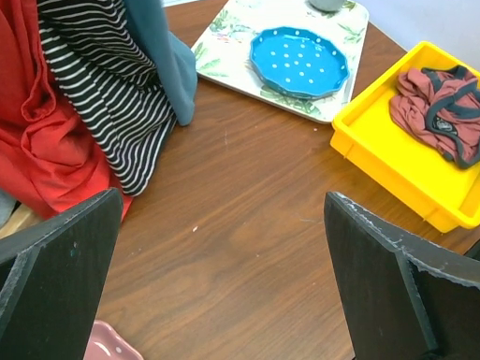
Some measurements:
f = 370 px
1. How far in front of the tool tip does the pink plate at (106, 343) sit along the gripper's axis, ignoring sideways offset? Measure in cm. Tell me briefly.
Around 1 centimeter forward.
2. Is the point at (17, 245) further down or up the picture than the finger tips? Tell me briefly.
The point at (17, 245) is further down in the picture.
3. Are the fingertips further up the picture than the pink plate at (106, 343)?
Yes.
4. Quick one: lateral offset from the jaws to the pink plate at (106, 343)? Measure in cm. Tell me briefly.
Roughly 13 centimeters left.
